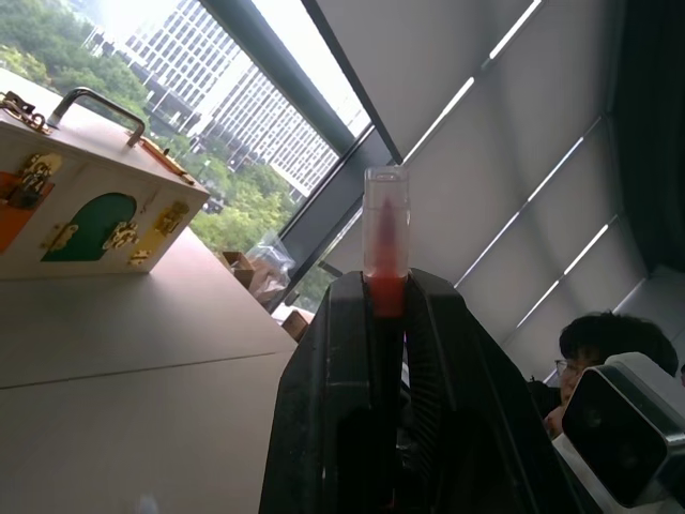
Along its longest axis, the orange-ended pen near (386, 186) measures 1.4 in.
